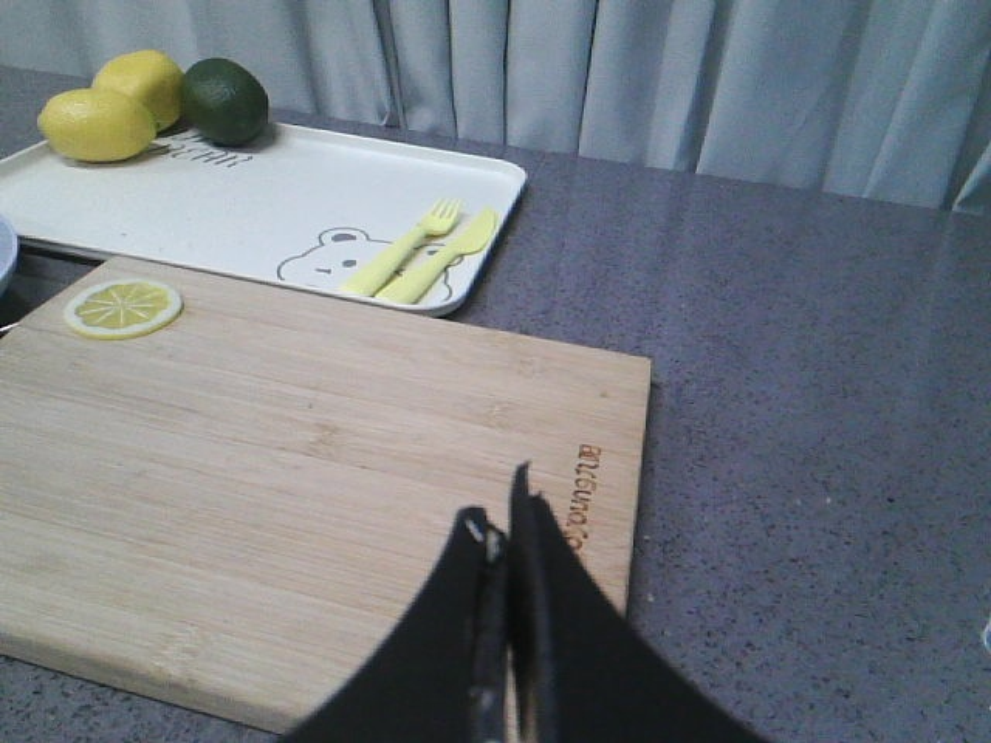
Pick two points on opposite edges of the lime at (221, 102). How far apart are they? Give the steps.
Real size ≈ 6.2 cm
Edges: (197, 127), (250, 74)
Size in the image = √((250 − 197)² + (127 − 74)²) = 75 px
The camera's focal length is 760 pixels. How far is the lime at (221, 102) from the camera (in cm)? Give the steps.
Distance = focal length × real size ÷ size in the image = 760 × 6.2 ÷ 75 = 62.8 cm
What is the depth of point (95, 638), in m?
0.259
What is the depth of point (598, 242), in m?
0.580
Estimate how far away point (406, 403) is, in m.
0.371
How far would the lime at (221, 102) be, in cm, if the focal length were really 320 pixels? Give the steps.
Distance = focal length × real size ÷ size in the image = 320 × 6.2 ÷ 75 = 26.5 cm
